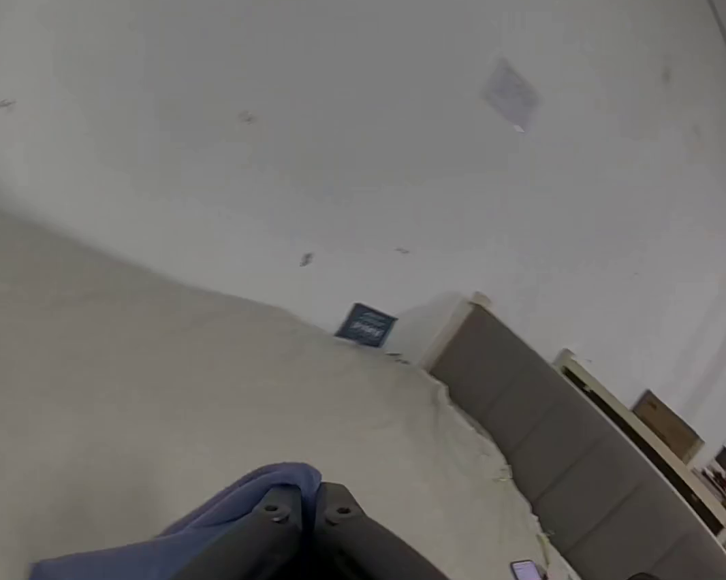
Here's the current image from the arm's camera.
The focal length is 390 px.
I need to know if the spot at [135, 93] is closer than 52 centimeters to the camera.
no

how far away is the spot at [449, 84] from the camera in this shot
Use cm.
About 103.9 centimeters.

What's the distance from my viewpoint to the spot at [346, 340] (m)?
That's 1.213 meters.

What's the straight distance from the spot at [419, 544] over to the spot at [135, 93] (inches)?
45.5 inches

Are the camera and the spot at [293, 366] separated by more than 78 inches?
no

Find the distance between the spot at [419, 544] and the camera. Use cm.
Roughly 55.5 centimeters from the viewpoint.

